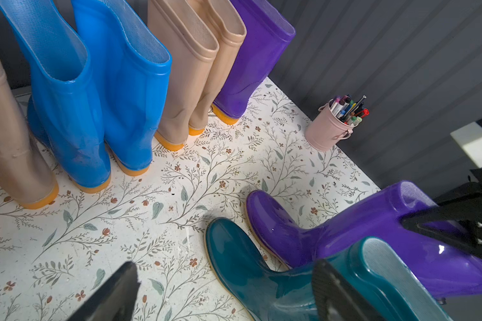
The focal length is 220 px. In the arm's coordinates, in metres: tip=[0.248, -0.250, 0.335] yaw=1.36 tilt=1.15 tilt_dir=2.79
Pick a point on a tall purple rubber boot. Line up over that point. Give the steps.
Tall purple rubber boot: at (271, 33)
Where the gripper would land: (164, 310)
Offset right in the picture ≈ 0.109 m
Offset up in the picture ≈ 0.373 m
Picture right, in the arm's axes = (cos(yaw), sin(yaw)) = (cos(1.36), sin(1.36)) = (0.209, 0.978)
Picture up, in the arm's axes = (-sin(yaw), cos(yaw)) = (-0.978, 0.209)
Move = offset right · picture right + offset up · picture up = 0.109 · (0.209, 0.978) + 0.373 · (-0.978, 0.209) = (-0.342, 0.185) m
Target = tip + move = (0.248, -0.250) + (-0.342, 0.185) = (-0.094, -0.065) m
Length of the move = √((-0.342)² + 0.185²) = 0.389 m
Lined up before the move (within 0.02 m)? 0.389 ≥ 0.02, so no
